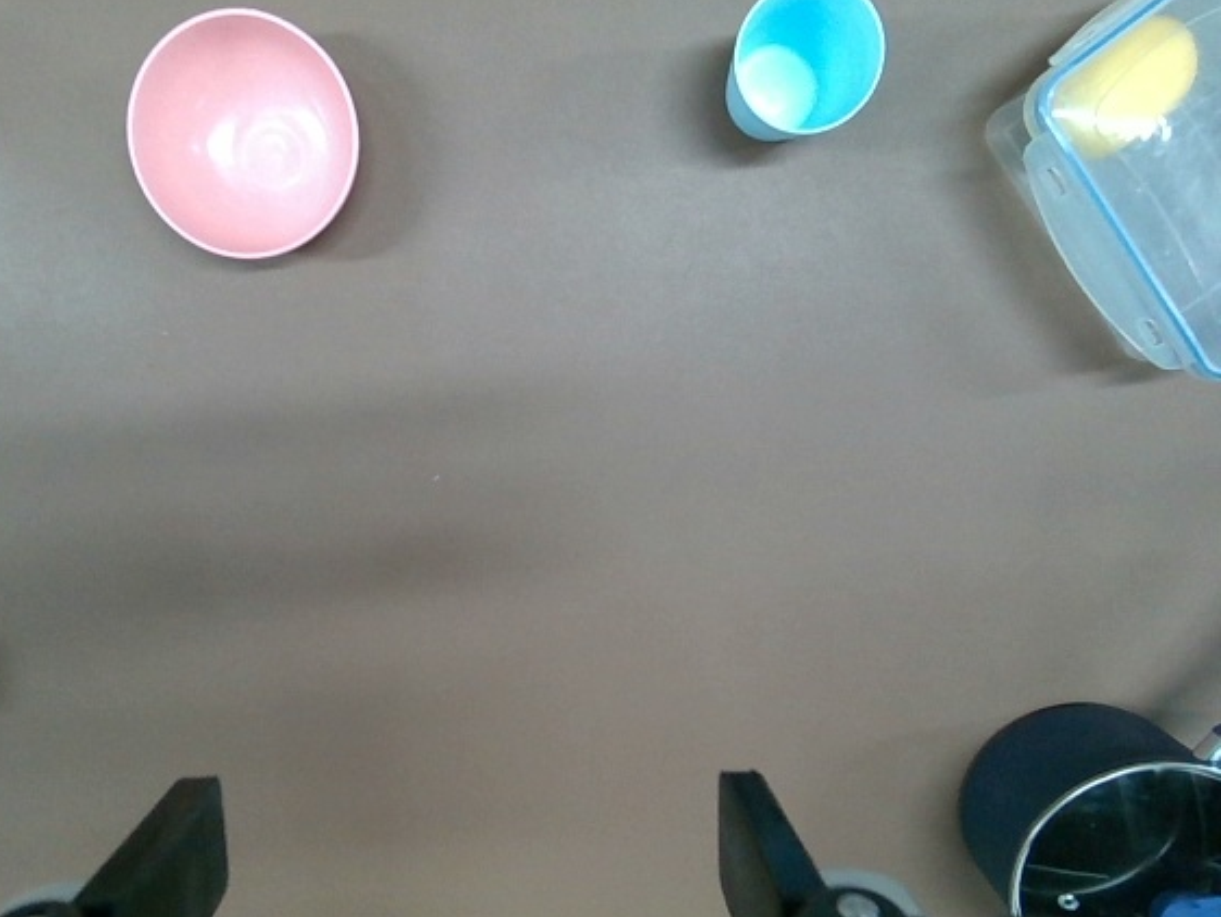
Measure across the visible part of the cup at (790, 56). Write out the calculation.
Real size: about 8.5 cm
Edges: (736, 46), (881, 75)
Size in pixels = sqrt((881 - 736)^2 + (75 - 46)^2) = 148 px
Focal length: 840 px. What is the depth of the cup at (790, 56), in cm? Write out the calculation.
Depth = focal length * real size / size in pixels = 840 * 8.5 / 148 = 48.2 cm
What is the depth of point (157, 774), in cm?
63.4
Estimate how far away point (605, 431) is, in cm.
55.8
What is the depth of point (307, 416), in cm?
56.7
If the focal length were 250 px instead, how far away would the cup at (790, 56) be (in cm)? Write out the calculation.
Depth = focal length * real size / size in pixels = 250 * 8.5 / 148 = 14.4 cm
